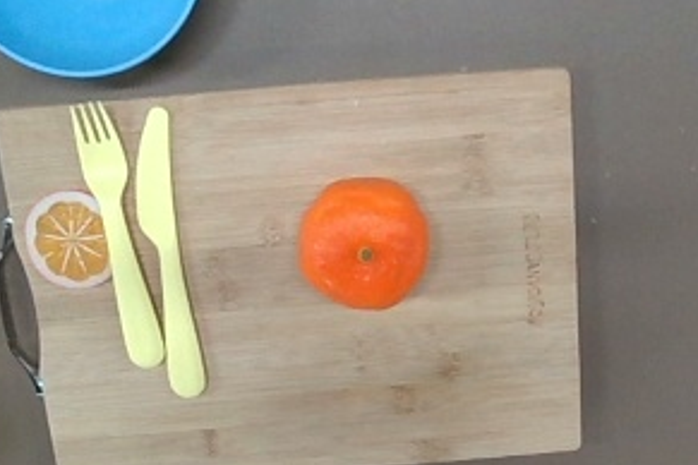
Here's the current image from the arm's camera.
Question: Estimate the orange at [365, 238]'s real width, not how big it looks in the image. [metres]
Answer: 0.069

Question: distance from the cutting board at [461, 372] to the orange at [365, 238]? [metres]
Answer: 0.127

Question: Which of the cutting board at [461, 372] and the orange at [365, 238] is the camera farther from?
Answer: cutting board

